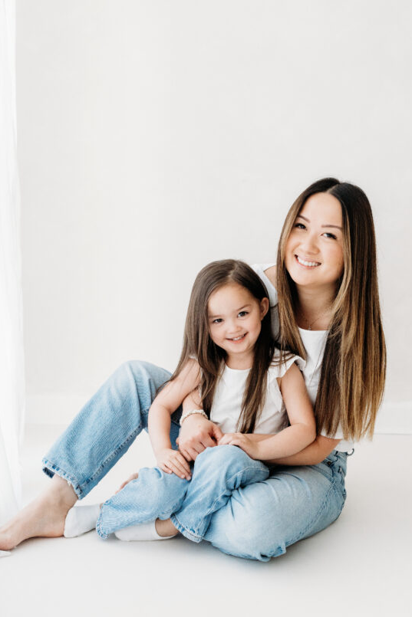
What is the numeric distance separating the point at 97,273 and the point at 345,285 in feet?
4.06

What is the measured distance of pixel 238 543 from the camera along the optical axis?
1.30 m

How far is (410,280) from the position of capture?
7.78 feet

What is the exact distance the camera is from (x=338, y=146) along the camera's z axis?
7.69 feet

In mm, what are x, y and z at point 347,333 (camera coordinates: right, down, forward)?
(269, 47, 1409)

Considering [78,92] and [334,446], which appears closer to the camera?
[334,446]

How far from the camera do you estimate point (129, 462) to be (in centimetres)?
202

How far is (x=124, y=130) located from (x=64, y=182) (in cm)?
26

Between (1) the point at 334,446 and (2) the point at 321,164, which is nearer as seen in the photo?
(1) the point at 334,446

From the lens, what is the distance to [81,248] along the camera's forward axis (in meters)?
2.46

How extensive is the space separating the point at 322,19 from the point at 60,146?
930 millimetres

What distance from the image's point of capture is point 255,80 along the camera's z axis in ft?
7.70

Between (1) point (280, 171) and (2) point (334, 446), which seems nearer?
(2) point (334, 446)

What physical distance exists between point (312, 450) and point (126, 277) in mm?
1193

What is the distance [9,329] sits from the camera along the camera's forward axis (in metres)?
1.56

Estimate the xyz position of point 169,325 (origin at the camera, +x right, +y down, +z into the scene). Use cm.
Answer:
(-12, 6, 246)

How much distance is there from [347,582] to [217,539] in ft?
0.78

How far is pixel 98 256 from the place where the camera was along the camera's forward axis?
8.06ft

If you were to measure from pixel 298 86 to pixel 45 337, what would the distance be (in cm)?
117

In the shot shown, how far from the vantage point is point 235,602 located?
118 cm

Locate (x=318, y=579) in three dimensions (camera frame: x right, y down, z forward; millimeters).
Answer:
(191, 464, 1268)
